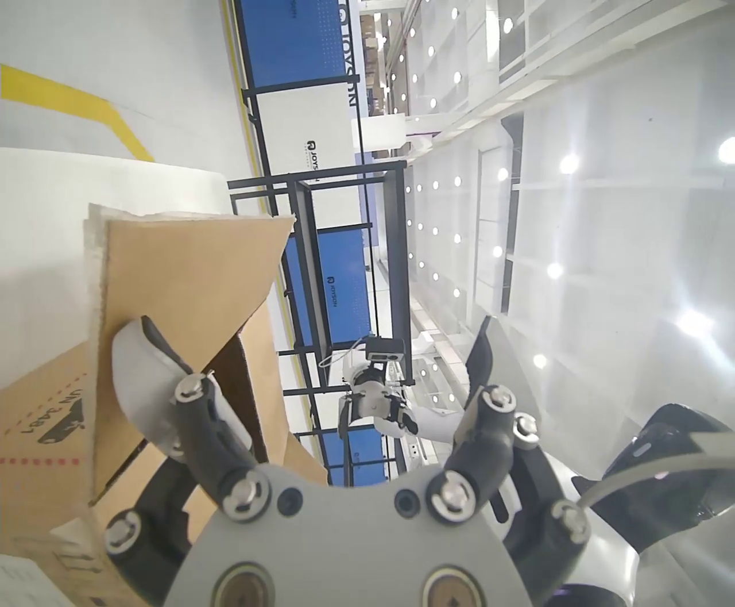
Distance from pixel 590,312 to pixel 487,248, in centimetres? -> 229.5 centimetres
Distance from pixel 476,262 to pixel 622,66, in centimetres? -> 380.4 centimetres
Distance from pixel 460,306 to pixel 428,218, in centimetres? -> 240.3 centimetres
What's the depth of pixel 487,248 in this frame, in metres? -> 5.866 metres
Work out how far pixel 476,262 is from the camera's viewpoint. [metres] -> 6.166 metres
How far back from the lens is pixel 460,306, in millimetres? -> 6864 millimetres
